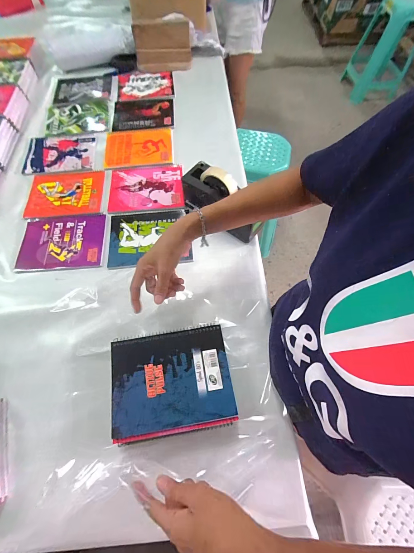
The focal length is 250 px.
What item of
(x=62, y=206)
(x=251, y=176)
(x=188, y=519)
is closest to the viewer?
(x=188, y=519)

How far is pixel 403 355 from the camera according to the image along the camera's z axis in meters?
0.205

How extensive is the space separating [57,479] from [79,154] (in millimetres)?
738

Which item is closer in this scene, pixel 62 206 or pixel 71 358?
pixel 71 358

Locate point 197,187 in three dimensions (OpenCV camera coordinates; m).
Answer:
(-0.021, -0.198, 0.556)

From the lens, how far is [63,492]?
38.9 cm

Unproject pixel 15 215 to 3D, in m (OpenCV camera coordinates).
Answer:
(-0.477, -0.154, 0.620)

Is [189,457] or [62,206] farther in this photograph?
[62,206]

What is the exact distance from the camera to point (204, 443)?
430mm

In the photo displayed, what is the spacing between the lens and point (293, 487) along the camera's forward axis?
1.333 ft

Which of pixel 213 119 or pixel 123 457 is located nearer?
pixel 123 457

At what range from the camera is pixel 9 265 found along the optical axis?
1.868 ft

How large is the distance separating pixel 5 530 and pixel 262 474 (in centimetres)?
38.7

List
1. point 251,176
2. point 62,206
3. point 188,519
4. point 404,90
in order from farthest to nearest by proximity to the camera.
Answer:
point 404,90 > point 251,176 > point 62,206 > point 188,519

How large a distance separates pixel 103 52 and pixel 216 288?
920mm

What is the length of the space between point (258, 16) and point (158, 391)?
139.3 cm

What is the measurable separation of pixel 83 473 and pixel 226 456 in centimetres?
22.8

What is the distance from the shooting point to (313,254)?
1.464 metres

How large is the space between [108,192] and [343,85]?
6.731 feet

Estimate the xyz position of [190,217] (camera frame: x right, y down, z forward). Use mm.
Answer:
(-25, -89, 381)

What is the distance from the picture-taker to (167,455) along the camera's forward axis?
41.9 centimetres

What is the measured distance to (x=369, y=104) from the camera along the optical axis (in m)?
1.947

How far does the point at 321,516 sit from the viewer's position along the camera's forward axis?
99.4 cm
